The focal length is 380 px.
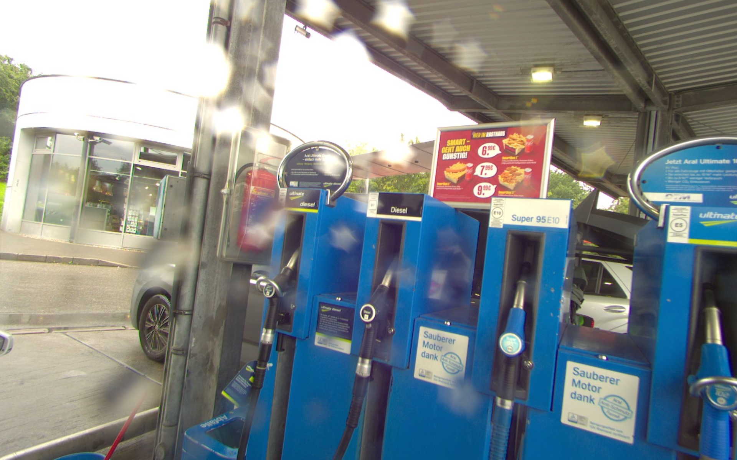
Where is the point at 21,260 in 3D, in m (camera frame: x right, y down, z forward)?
(-8.05, 0.44, 8.74)

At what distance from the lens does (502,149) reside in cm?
138

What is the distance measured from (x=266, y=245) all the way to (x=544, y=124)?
1314 mm

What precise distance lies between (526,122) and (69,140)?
1810 cm

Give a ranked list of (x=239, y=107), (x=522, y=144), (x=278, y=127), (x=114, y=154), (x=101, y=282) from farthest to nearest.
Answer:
1. (x=114, y=154)
2. (x=101, y=282)
3. (x=239, y=107)
4. (x=278, y=127)
5. (x=522, y=144)

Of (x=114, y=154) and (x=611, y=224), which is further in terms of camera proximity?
(x=114, y=154)

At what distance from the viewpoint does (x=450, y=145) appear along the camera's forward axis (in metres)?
1.33

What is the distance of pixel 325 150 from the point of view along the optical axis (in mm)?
1474

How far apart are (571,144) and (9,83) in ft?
148

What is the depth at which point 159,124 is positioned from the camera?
1289 cm

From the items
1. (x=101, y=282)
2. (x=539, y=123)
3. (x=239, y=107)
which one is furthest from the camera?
(x=101, y=282)

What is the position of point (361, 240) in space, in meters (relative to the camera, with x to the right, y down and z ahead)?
(-0.04, 0.00, 1.58)

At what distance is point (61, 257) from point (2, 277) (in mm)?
2475

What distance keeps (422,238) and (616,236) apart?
1.68 m

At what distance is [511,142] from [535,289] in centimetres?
123

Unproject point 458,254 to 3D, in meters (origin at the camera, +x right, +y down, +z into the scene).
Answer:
(0.34, 0.05, 1.45)

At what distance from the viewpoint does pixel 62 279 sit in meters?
7.33

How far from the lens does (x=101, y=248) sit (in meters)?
12.3

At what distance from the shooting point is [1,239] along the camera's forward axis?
11.0 meters

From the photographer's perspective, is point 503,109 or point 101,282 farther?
point 101,282

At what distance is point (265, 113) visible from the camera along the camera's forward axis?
1.95 meters

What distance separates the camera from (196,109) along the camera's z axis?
85.2 inches

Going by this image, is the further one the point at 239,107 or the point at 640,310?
the point at 239,107
